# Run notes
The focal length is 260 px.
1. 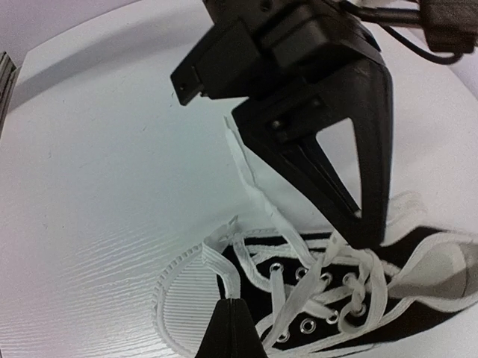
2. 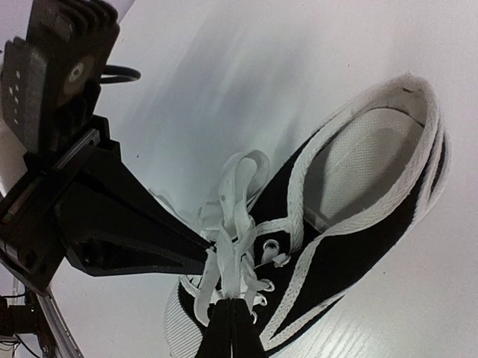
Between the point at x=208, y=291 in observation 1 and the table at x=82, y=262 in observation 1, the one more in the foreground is the point at x=208, y=291 in observation 1.
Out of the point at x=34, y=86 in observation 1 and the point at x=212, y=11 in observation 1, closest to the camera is the point at x=212, y=11 in observation 1.
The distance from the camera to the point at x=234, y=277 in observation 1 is 0.15m.
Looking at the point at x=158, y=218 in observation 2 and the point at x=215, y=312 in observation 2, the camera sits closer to the point at x=215, y=312 in observation 2.
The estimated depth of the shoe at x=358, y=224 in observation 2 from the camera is 0.09m.
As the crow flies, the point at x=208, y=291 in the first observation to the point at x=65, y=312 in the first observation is 0.15m.
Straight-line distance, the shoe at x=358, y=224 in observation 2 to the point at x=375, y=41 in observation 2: 0.17m.
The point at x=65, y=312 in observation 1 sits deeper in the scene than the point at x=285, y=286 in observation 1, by 0.04m.
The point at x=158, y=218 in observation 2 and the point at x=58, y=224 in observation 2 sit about 0.05m from each other.
